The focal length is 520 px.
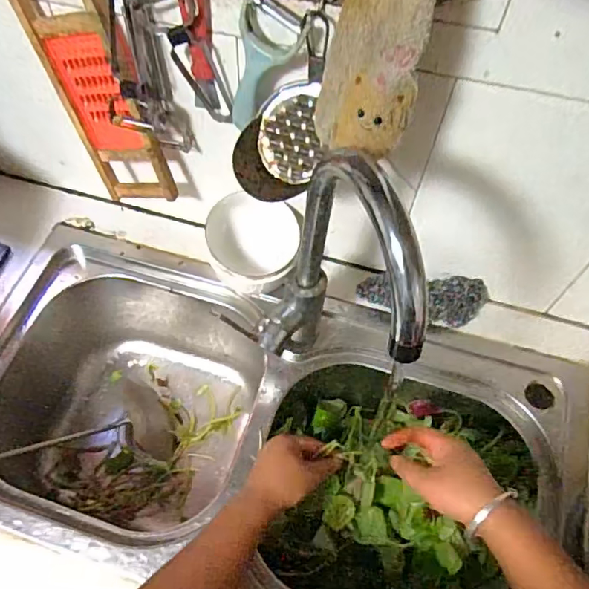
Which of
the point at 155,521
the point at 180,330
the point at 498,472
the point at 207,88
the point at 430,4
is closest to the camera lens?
the point at 430,4

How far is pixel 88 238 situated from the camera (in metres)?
0.701

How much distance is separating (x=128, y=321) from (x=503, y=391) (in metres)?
0.541

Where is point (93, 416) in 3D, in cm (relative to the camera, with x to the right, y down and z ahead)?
(-31.6, 19.2, 78.2)

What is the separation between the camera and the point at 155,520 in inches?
27.17

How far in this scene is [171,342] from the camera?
817 mm

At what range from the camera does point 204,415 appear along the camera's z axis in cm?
77.6

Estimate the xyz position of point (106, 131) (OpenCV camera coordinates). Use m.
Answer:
(-0.218, -0.187, 0.602)

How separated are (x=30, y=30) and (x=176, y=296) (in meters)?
0.344

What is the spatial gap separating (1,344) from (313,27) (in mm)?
515

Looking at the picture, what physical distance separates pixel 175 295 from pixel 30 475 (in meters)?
0.325

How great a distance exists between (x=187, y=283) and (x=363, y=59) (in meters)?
0.390

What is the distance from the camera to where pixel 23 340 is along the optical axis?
655 mm

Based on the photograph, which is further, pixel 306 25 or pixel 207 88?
pixel 207 88

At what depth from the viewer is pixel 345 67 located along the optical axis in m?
0.432

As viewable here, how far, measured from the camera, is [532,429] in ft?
1.954

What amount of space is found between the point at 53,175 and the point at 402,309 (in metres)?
0.608

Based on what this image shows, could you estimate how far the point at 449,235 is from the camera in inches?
24.51

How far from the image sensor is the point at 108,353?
2.652ft

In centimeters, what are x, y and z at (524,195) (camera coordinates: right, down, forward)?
(22.8, -9.7, 54.8)

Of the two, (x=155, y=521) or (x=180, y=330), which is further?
(x=180, y=330)

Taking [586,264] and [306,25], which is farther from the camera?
[586,264]

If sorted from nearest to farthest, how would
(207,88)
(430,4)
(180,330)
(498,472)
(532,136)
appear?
(430,4)
(532,136)
(207,88)
(498,472)
(180,330)
